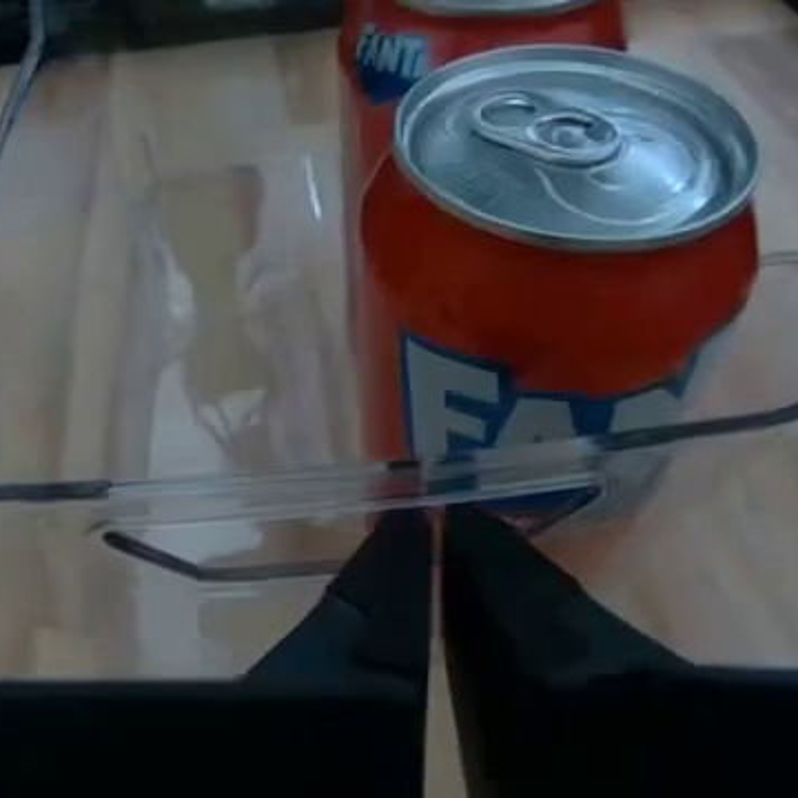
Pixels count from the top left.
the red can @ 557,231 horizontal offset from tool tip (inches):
0.8 to the right
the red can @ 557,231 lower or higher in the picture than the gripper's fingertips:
higher
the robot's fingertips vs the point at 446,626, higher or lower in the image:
higher
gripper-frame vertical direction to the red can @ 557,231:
up
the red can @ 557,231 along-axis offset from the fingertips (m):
0.012
